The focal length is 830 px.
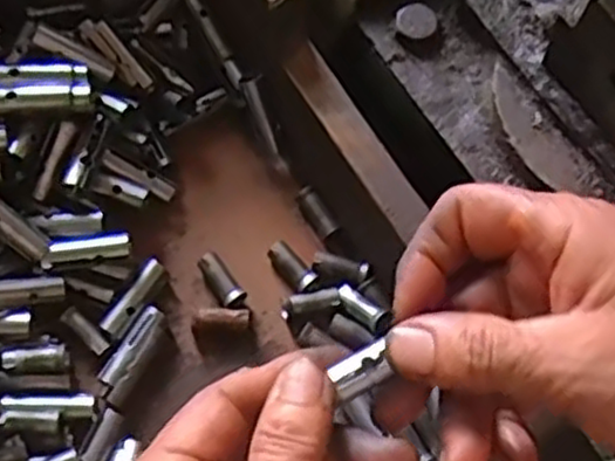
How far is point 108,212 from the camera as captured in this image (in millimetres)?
367

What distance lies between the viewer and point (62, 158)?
0.352 metres

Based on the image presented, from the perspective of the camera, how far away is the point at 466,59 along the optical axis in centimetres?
37.8

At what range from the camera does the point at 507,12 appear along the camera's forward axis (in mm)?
367

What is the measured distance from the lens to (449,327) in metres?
0.244

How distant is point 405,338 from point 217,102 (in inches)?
7.27

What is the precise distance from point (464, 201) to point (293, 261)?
0.121 metres

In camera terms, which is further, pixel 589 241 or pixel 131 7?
pixel 131 7

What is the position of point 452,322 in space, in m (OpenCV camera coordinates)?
(0.043, 0.027, 0.245)

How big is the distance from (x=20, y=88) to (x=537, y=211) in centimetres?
21.3

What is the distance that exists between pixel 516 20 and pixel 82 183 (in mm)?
200

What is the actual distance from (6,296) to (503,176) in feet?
0.699

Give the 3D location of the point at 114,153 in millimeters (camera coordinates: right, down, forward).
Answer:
(-85, -34, 364)

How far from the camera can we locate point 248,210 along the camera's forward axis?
0.383 m

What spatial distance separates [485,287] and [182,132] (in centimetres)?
18.0

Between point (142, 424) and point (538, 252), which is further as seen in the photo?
point (142, 424)

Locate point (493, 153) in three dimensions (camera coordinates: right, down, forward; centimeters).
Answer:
(8.0, -3.3, 35.9)

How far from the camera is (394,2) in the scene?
38.3cm

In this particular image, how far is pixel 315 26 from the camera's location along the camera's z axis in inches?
15.55

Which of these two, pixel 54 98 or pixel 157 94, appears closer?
pixel 54 98

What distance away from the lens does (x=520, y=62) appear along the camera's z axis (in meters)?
0.359

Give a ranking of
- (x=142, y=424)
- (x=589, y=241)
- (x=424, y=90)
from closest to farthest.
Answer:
(x=589, y=241) → (x=142, y=424) → (x=424, y=90)

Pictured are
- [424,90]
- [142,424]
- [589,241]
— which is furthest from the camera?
[424,90]
